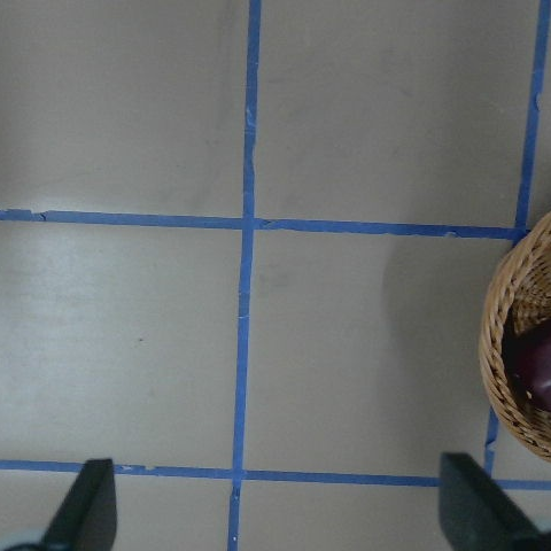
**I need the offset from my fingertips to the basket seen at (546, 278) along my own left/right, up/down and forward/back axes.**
The fingertips need to go 25.4 centimetres right, 2.3 centimetres up and 29.9 centimetres forward.

